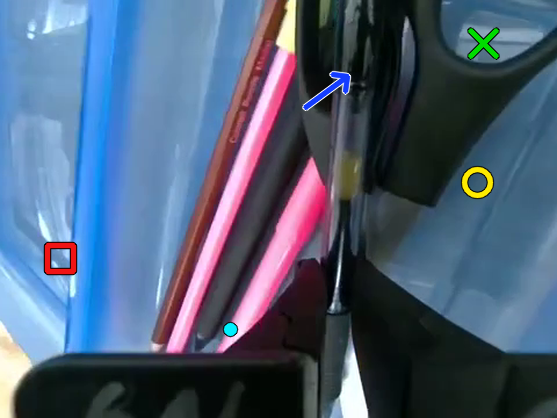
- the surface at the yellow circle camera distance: 9.7 cm
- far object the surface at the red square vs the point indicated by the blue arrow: the surface at the red square
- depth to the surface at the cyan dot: 14.3 cm
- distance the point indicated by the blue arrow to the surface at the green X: 3.5 cm
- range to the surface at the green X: 9.0 cm
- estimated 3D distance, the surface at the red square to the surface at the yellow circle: 20.5 cm
